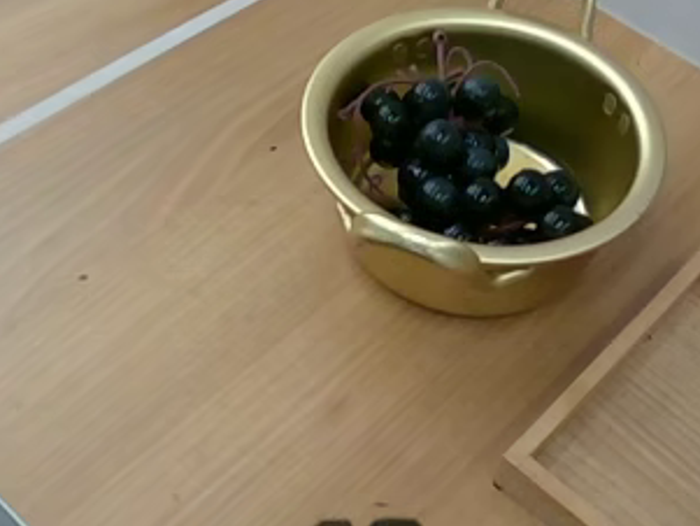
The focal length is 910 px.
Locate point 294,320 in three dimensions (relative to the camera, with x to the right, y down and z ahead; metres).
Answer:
(-0.025, 0.027, 0.427)

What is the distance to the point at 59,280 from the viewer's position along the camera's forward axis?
0.440m

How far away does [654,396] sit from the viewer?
15.47 inches

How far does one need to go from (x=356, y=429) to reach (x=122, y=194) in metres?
0.178

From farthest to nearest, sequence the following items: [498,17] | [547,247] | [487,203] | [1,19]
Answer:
1. [1,19]
2. [498,17]
3. [487,203]
4. [547,247]

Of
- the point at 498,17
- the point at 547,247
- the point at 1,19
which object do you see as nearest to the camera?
the point at 547,247

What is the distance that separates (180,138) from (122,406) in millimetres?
164

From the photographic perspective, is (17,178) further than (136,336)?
Yes

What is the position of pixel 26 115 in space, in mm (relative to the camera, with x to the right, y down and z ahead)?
(-169, -78, 511)

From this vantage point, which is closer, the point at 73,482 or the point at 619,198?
the point at 73,482

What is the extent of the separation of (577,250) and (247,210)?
0.590ft

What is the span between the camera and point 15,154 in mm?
491

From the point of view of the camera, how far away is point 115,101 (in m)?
0.519

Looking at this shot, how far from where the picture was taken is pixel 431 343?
420 mm

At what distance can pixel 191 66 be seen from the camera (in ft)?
1.769

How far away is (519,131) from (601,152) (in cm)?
5.4

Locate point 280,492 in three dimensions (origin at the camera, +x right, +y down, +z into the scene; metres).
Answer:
(-0.028, 0.094, 0.373)

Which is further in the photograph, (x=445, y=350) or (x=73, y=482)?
(x=445, y=350)

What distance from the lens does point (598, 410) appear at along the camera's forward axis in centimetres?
38.9

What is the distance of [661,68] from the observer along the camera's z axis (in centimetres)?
54.8

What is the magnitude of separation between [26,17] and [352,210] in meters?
0.289

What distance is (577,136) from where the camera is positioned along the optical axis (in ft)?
1.519
